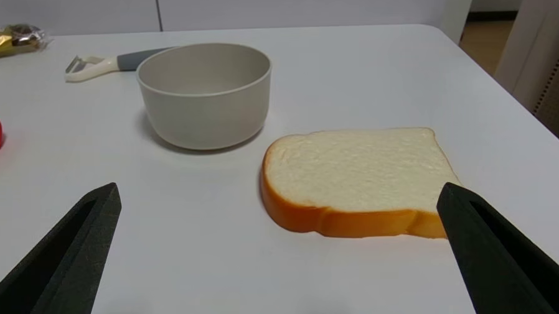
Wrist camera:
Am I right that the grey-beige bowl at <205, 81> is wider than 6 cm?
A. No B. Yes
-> B
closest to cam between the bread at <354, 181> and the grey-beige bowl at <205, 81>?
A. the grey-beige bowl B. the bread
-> B
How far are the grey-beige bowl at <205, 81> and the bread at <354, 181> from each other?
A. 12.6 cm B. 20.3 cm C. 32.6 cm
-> B
